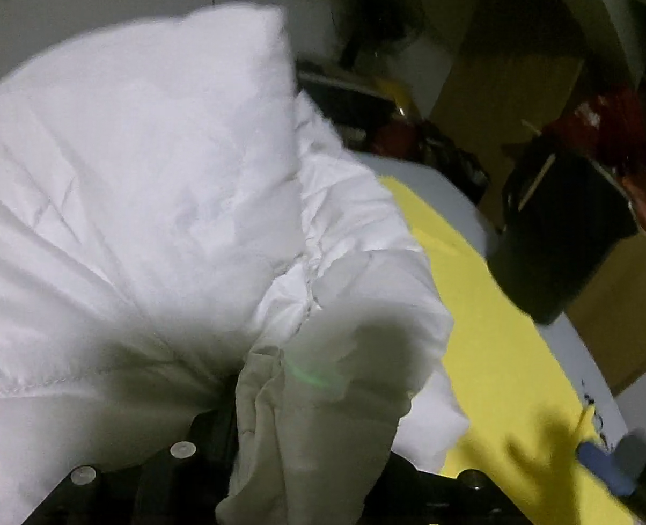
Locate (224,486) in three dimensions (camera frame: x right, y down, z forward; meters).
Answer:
(-0.023, 0.055, 0.066)

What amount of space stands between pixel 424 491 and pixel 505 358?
312 mm

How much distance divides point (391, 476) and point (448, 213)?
0.542 metres

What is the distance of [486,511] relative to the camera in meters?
0.053

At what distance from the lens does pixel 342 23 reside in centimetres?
129.7

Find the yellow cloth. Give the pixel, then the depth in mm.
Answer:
(500, 374), 295 mm

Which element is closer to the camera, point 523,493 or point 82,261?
point 82,261

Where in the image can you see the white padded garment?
[114,246]

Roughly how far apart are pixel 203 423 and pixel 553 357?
18.09 inches

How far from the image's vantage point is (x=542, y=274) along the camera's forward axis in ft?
1.207

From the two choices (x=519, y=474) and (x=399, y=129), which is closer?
(x=519, y=474)

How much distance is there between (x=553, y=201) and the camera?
0.348 metres

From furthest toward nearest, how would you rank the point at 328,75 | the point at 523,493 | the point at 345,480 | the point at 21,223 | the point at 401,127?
the point at 401,127, the point at 328,75, the point at 523,493, the point at 21,223, the point at 345,480

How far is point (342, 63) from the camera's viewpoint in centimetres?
145.6

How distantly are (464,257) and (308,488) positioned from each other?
430 millimetres

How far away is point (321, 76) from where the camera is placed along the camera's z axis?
1221 millimetres

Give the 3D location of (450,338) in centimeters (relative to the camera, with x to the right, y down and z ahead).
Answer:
(12.8, 7.1, 30.4)

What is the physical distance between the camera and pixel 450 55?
1.734m

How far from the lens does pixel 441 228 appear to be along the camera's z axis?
0.469 meters
